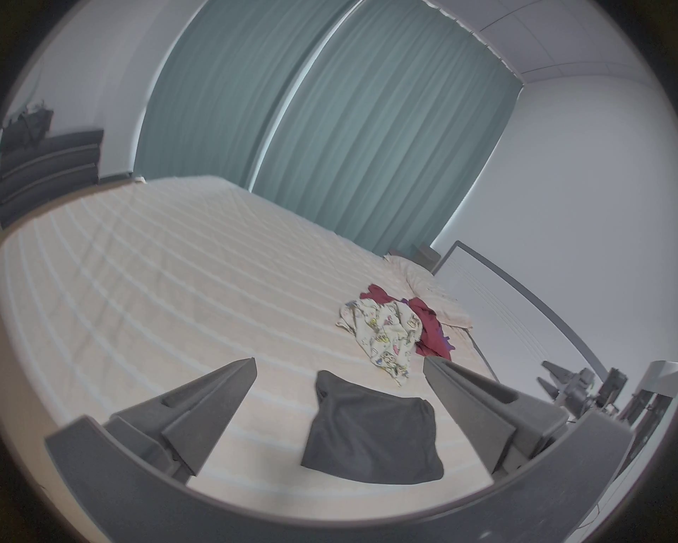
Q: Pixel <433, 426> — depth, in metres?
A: 0.34 metres.
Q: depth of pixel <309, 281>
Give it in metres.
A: 0.67 metres.
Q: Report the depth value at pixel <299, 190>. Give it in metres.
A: 1.48 metres.
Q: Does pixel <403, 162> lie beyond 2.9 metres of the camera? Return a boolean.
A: False
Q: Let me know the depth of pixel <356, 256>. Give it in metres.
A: 1.16 metres.
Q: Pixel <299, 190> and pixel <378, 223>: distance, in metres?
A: 0.76 metres.
